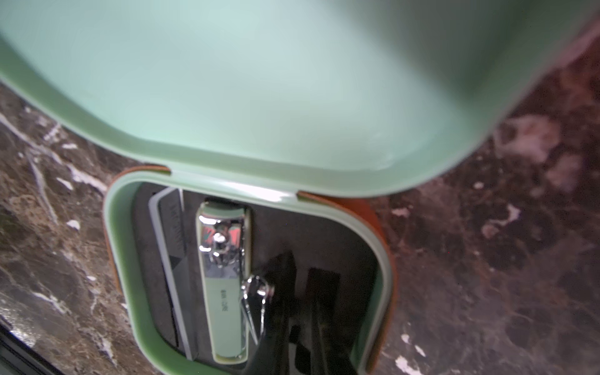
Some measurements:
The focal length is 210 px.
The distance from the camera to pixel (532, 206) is 0.068 m.
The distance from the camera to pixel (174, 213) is 0.086 m.
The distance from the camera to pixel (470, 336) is 0.088 m.
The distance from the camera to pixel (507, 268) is 0.076 m.
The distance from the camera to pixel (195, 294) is 0.101 m.
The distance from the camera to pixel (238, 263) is 0.079 m.
